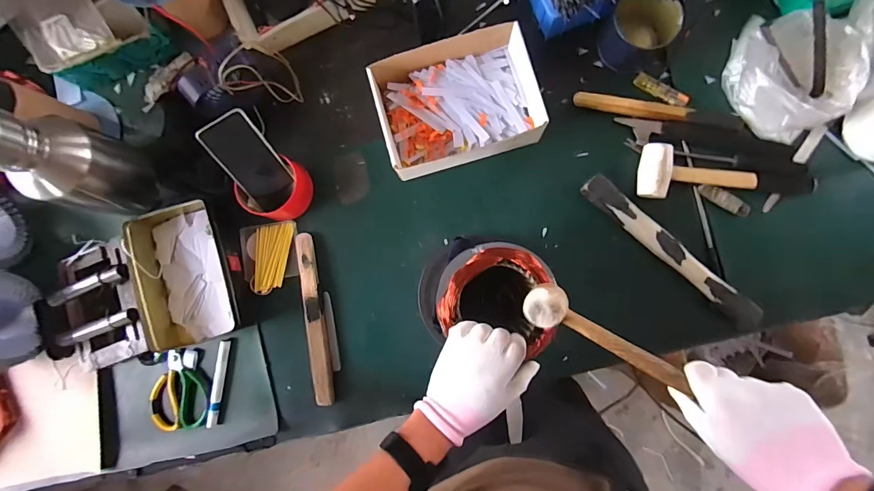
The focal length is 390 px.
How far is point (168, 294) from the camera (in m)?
0.597
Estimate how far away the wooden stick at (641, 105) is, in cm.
62.3
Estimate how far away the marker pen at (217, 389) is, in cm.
64.4
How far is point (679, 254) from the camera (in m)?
0.584
